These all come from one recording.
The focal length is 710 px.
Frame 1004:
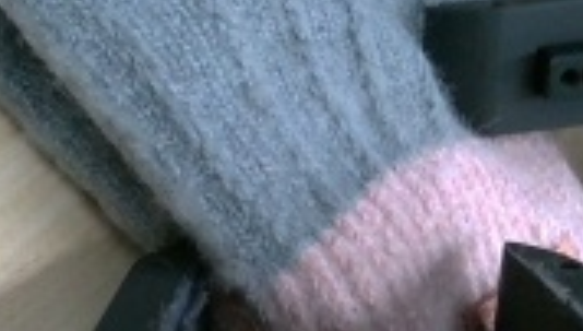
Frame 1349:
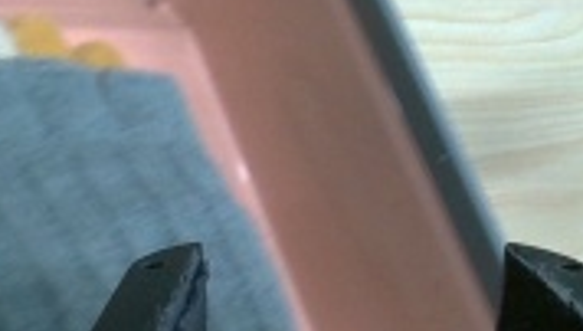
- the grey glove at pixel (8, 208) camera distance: 16.4 cm
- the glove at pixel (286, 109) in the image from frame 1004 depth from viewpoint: 11.1 cm
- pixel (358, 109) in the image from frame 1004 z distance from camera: 11.8 cm
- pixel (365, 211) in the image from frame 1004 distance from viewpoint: 11.1 cm
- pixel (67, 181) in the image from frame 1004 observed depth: 10.3 cm
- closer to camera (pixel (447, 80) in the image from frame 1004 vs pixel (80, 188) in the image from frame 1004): pixel (80, 188) in the image from frame 1004
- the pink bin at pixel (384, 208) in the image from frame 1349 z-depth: 21.7 cm
